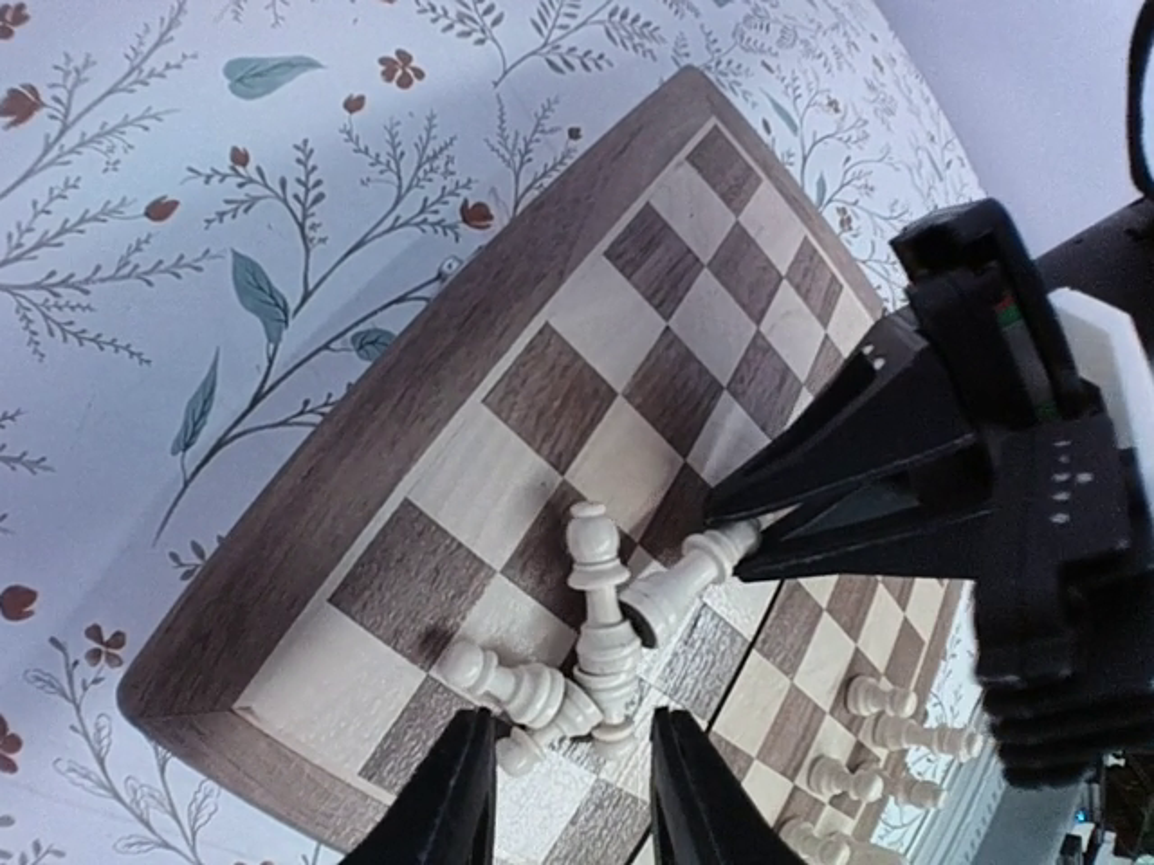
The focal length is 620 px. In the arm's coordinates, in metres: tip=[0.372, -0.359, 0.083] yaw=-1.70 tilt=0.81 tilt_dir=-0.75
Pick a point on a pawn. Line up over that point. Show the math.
Pawn: pixel (868, 694)
Spot straight below the gripper: (470, 679)
Offset right in the image ≈ 0.164 m
Offset up in the image ≈ -0.033 m
Image right, in the arm's axes = (cos(yaw), sin(yaw)) = (cos(-1.70), sin(-1.70)) = (-0.129, -0.992)
Image up, in the arm's axes = (-sin(yaw), cos(yaw)) = (0.992, -0.129)
Move = offset right × image right + offset up × image up = 0.164 × (-0.129, -0.992) + (-0.033) × (0.992, -0.129) = (-0.054, -0.158) m
Target = tip + move = (0.372, -0.359) + (-0.054, -0.158) = (0.318, -0.517) m
Length of the move = √((-0.054)² + (-0.158)²) = 0.167 m
Lined up before moving (within 0.02 m)? 0.167 ≥ 0.02, so no
